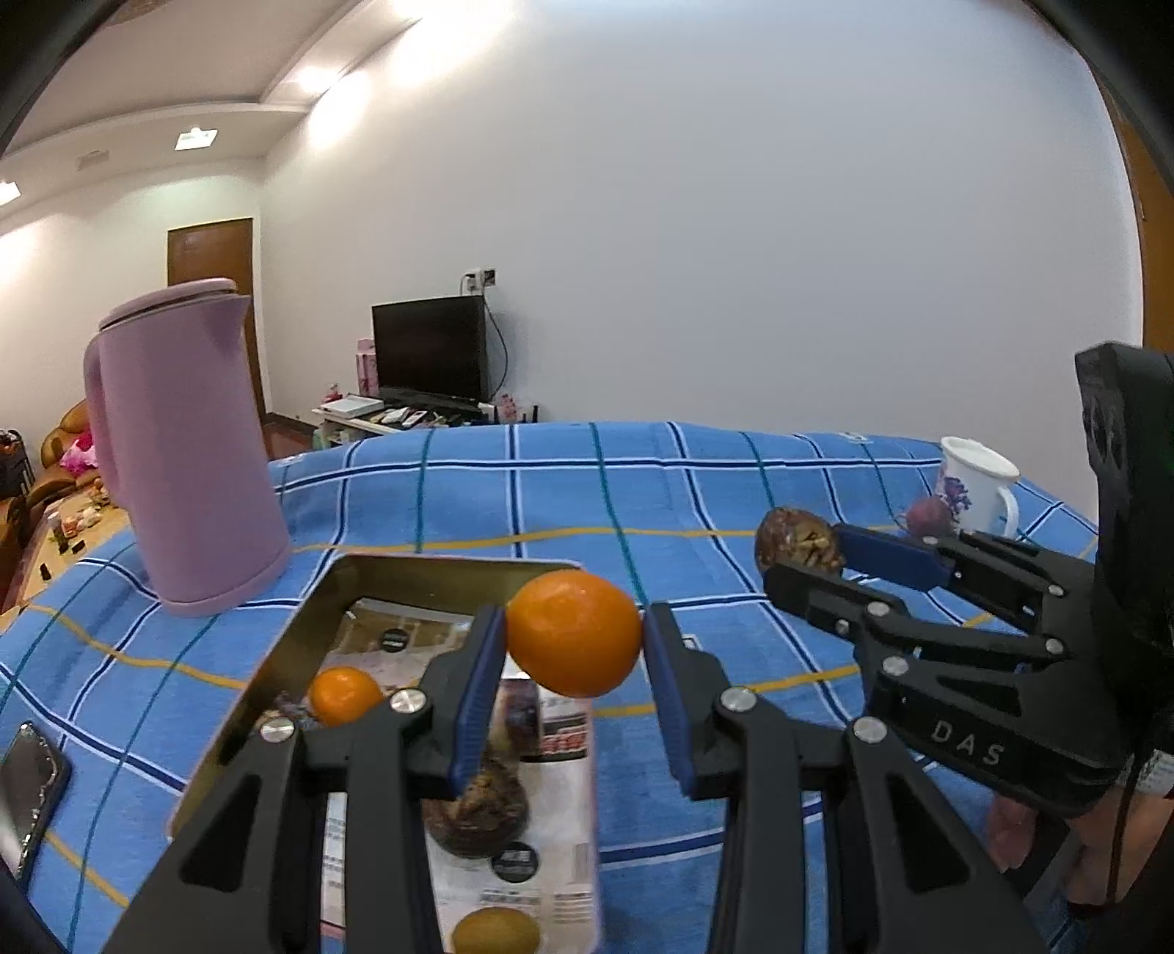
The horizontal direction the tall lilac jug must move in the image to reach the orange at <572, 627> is right.
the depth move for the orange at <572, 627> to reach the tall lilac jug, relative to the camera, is farther
